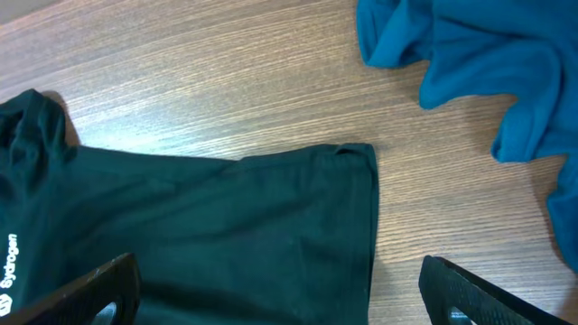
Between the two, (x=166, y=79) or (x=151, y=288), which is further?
(x=166, y=79)

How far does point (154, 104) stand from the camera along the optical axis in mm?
329

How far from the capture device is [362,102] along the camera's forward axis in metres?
0.283

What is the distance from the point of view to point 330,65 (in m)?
0.293

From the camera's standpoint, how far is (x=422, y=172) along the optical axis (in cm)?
26.4

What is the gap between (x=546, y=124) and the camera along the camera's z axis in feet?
0.713

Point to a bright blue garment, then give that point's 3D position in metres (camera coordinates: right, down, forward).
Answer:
(470, 63), at (0.144, -0.077, 0.227)

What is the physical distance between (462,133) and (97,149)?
0.385 metres

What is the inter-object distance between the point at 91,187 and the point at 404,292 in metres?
0.343

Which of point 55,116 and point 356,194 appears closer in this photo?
point 356,194

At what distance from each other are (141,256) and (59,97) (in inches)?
8.85

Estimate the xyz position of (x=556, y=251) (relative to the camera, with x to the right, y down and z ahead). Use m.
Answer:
(0.221, 0.073, 0.237)

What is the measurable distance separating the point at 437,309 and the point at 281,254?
0.204 meters

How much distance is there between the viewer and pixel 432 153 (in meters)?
0.265

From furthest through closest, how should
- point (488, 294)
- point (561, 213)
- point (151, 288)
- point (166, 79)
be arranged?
1. point (166, 79)
2. point (151, 288)
3. point (561, 213)
4. point (488, 294)

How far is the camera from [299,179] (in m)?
0.283

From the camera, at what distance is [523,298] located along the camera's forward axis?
238mm

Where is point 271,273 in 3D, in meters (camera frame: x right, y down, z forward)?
(-0.014, 0.106, 0.279)
